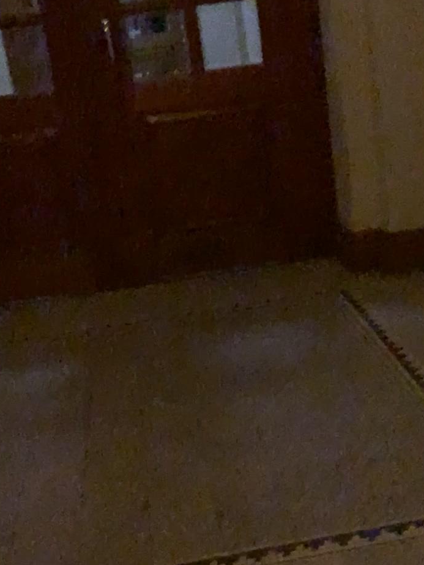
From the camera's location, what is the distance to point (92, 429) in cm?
358

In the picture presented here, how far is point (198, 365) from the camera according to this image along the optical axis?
13.4ft

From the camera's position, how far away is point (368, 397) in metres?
3.51

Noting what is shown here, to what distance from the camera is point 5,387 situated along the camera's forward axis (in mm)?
4129

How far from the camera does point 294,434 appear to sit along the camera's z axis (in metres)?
3.30

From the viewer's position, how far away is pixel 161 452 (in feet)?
10.9

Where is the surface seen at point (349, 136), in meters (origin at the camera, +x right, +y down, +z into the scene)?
(0.70, -0.74, 4.97)

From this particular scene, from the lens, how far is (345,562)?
2.50 metres

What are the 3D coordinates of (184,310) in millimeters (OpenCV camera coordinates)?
(-135, 140, 4880)

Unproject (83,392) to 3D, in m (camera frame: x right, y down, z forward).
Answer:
(-0.52, 0.45, 3.96)

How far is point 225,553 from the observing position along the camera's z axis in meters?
2.63

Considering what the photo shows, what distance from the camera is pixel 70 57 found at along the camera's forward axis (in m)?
5.14
